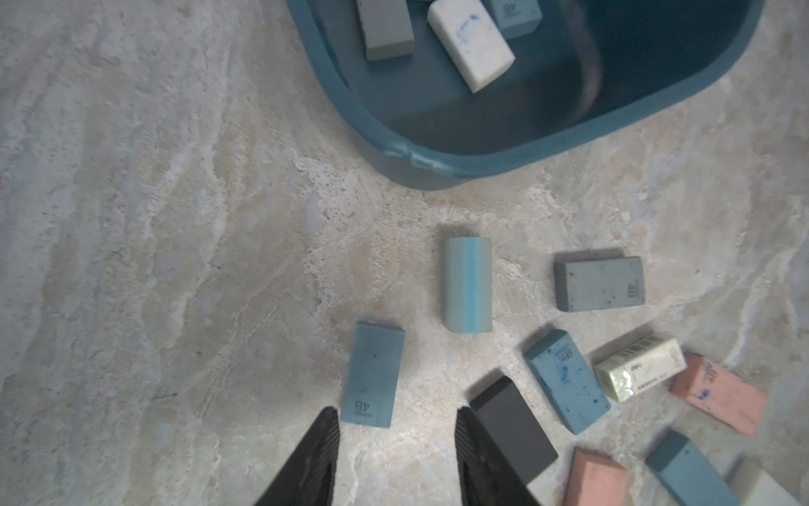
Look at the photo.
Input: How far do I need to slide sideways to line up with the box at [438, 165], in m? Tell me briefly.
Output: 0.011 m to the right or so.
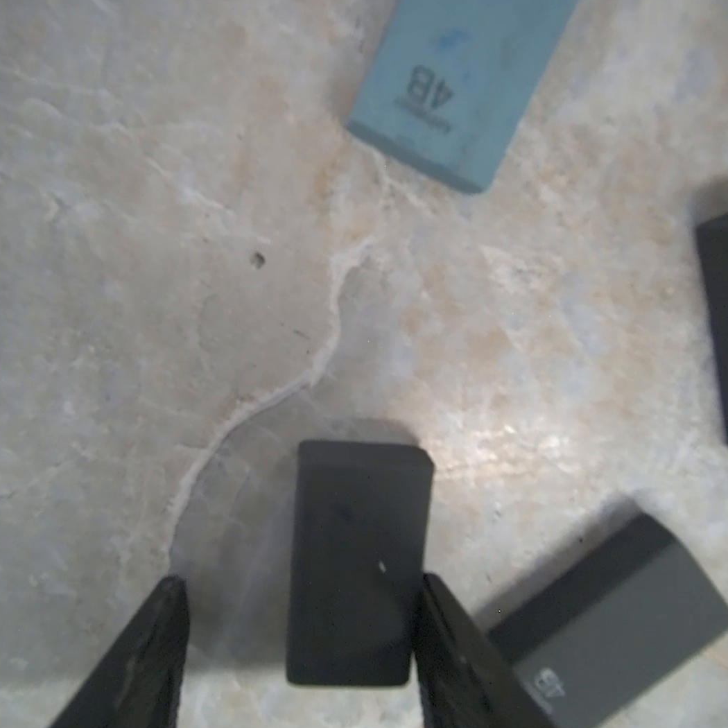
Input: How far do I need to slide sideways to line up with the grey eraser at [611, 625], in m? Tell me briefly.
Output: 0.060 m to the right or so.
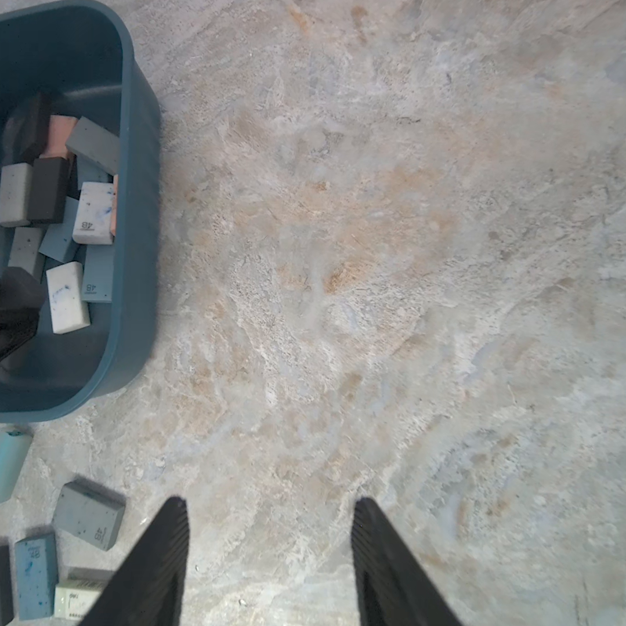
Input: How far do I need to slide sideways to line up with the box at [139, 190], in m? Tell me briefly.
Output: 0.084 m to the left or so.
